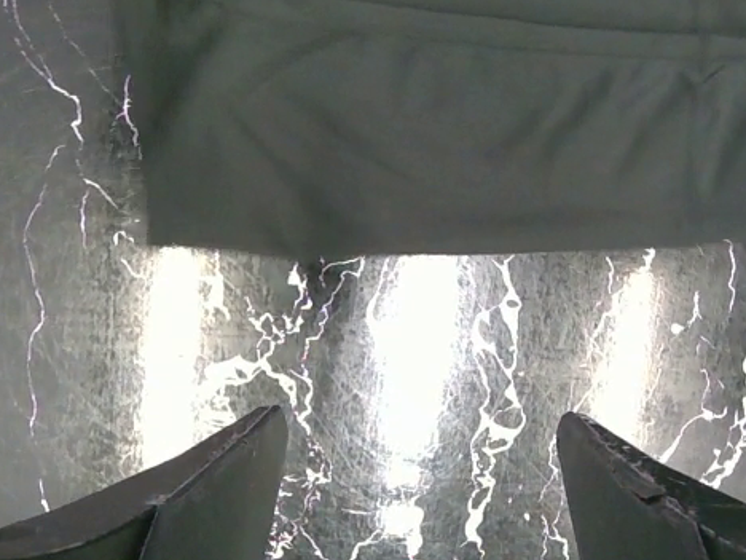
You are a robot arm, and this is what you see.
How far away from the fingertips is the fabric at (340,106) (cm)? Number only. 18.8
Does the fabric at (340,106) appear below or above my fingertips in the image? above
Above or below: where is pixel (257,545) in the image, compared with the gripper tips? below
